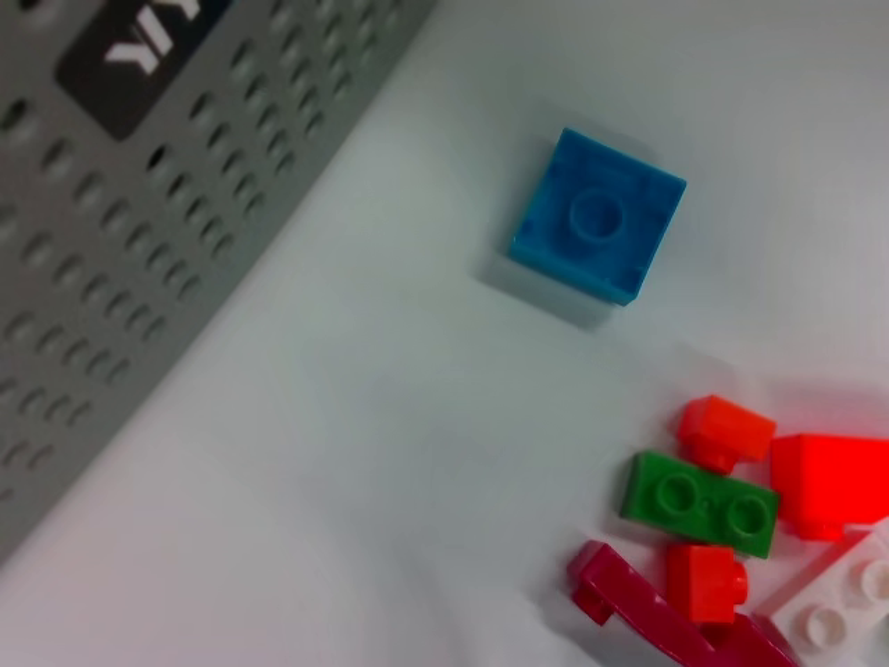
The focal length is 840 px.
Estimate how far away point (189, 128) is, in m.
0.125
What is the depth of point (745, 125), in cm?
21.5
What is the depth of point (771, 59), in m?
0.219
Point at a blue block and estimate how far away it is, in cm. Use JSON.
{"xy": [603, 207], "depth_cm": 20.0}
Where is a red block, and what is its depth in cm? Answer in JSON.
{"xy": [720, 434], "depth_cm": 18.7}
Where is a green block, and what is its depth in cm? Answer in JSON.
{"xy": [702, 506], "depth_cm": 18.8}
